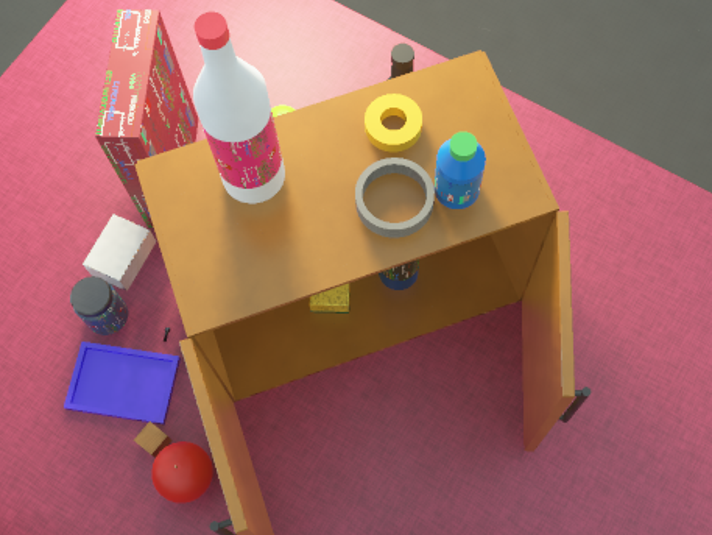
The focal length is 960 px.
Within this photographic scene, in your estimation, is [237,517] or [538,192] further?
[538,192]

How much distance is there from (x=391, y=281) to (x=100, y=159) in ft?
1.699

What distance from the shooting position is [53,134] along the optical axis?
1.565 metres

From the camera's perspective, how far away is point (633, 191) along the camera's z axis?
1496 millimetres

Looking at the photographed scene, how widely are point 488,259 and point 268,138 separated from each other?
0.525m

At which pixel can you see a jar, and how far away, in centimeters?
(98, 306), 135.4 centimeters

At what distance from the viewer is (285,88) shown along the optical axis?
158.3cm

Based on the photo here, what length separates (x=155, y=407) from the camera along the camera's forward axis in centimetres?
139.2

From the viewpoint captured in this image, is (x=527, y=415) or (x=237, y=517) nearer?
(x=237, y=517)

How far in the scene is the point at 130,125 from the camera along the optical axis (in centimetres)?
123.5

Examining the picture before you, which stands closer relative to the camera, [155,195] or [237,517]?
[237,517]

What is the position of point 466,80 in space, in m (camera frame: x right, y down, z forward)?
(0.138, -0.233, 1.201)

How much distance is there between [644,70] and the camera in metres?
2.425

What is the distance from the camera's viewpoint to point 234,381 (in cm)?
139.8

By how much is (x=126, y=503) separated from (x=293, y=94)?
69.0 cm

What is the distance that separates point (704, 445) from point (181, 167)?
81.6 centimetres

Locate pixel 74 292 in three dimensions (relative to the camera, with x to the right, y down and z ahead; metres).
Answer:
(-0.398, 0.035, 1.363)

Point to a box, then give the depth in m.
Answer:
(120, 251), 1.437 m

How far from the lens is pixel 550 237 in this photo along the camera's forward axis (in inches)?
46.20
